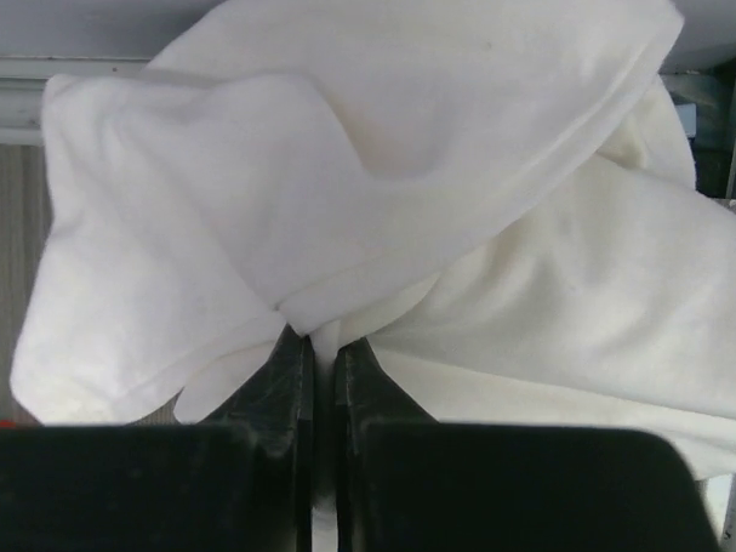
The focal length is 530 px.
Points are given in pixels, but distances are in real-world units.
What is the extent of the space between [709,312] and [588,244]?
0.038m

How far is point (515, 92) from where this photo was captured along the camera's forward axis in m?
0.127

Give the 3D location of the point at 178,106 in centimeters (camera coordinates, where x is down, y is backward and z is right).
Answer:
(-4.5, -13.6, -5.0)

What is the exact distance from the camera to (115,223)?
5.70 inches

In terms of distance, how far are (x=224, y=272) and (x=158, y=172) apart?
0.107ft

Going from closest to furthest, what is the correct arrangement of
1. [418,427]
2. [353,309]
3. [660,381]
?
[418,427] → [353,309] → [660,381]

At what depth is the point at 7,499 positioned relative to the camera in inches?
1.20

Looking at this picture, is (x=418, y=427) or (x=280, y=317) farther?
(x=280, y=317)

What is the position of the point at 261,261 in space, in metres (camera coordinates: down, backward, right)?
(-0.004, -0.130, -0.027)

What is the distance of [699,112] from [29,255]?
0.297m

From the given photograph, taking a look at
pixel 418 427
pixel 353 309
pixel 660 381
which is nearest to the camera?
pixel 418 427

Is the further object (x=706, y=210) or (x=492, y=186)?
(x=706, y=210)

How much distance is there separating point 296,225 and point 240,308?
2.6 centimetres

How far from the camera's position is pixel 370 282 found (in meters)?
0.123

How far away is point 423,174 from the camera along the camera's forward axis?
0.126 metres

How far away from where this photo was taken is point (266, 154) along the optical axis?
13.0 centimetres

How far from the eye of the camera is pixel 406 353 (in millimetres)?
136

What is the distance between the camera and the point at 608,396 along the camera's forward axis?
0.473 ft

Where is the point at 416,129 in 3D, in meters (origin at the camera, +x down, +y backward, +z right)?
(-0.036, -0.129, 0.012)

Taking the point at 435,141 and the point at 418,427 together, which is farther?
the point at 435,141

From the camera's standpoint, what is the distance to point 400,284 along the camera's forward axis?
12.4 centimetres

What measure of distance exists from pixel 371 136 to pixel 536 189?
0.042m
